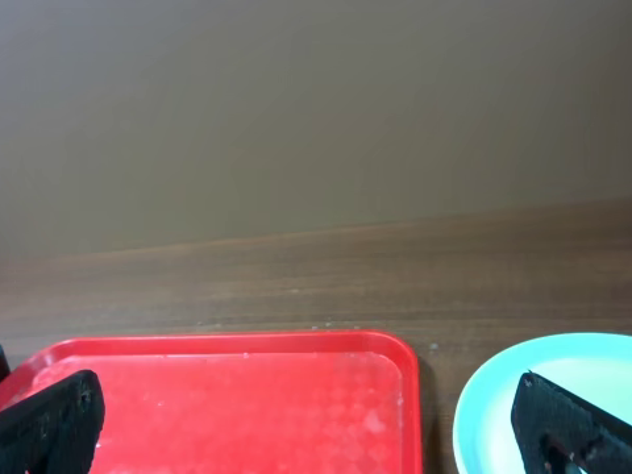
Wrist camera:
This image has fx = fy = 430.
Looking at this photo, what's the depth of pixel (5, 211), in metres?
0.747 metres.

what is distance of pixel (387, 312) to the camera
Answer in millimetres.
431 millimetres.

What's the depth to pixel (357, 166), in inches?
23.4 inches.

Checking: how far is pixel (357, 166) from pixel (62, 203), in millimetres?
505 millimetres.

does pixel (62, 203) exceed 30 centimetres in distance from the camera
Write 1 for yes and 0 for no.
1

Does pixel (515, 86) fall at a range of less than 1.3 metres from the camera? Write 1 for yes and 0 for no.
1

